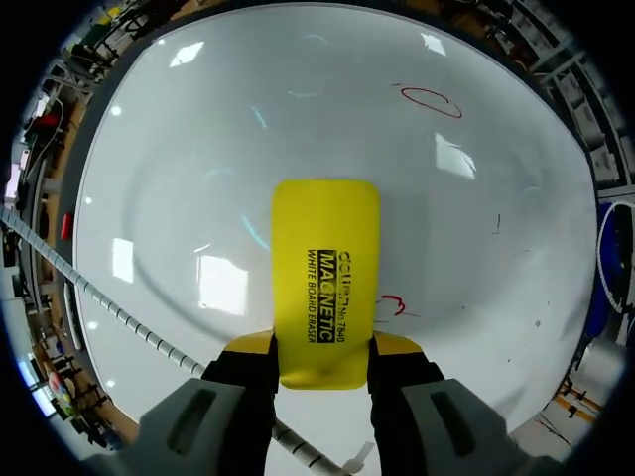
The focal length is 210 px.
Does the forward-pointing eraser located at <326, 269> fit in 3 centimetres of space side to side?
no

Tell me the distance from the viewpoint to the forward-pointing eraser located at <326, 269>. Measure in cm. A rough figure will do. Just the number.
9

